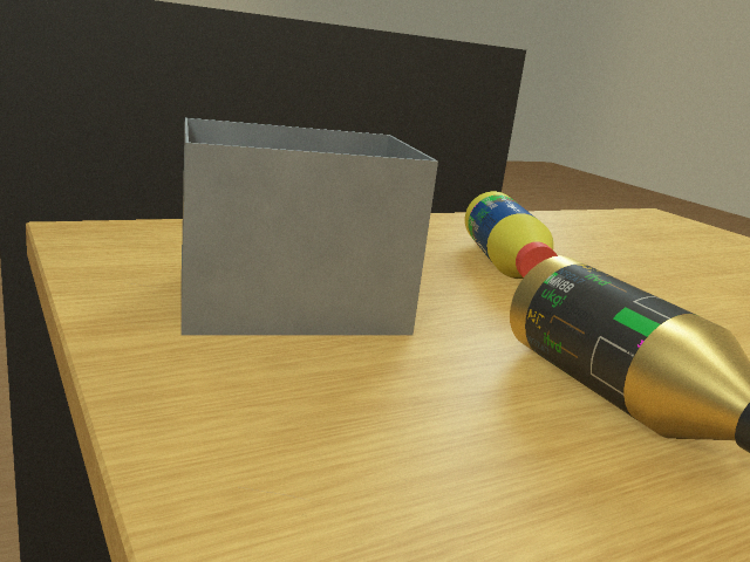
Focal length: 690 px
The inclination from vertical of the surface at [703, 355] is 47°.
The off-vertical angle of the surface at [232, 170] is 0°.
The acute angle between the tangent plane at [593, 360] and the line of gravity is 4°.
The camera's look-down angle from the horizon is 19°.
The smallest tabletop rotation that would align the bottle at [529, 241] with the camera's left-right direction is 85°.
